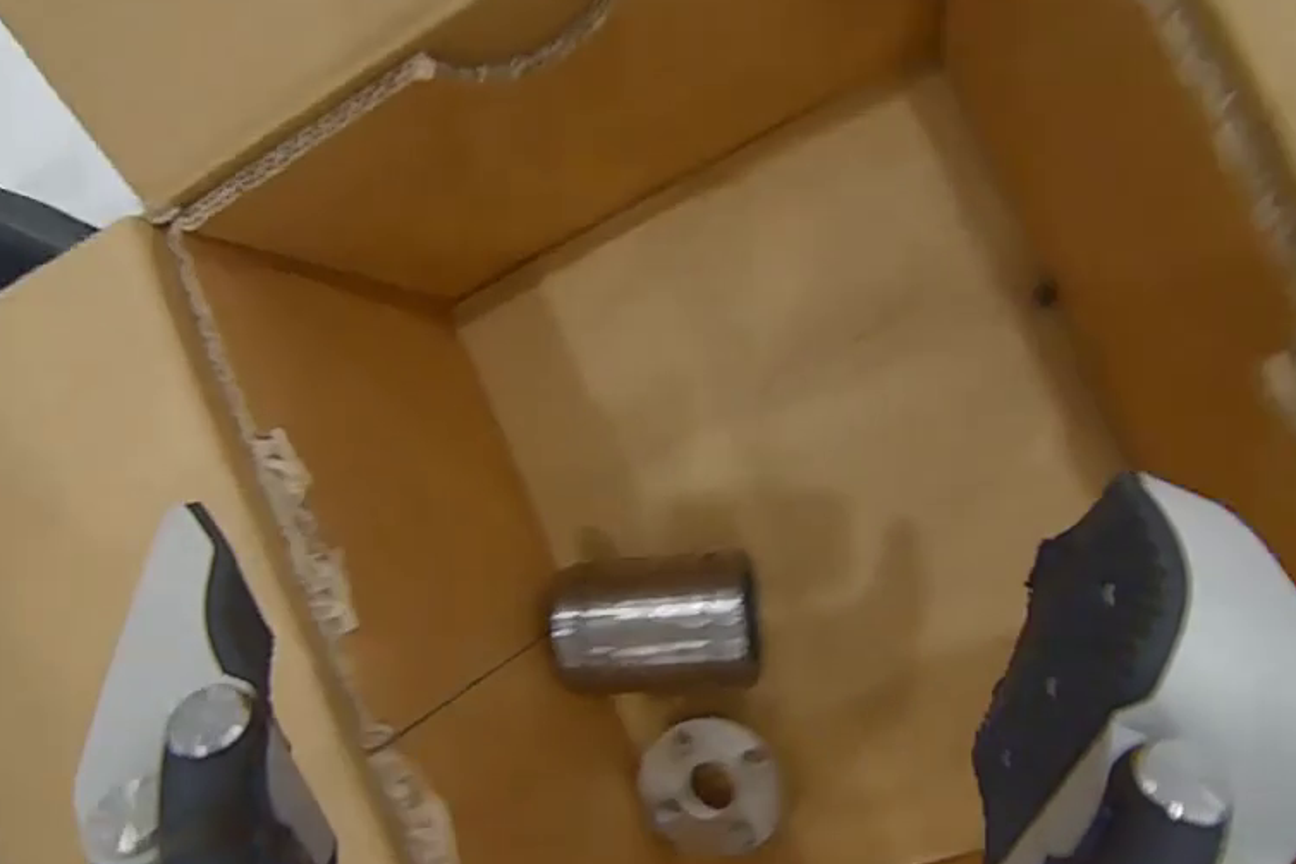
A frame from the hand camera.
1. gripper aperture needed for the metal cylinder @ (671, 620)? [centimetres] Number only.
4.7
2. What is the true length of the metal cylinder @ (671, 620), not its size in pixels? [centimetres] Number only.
7.7
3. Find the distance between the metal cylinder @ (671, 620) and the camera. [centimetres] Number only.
29.5
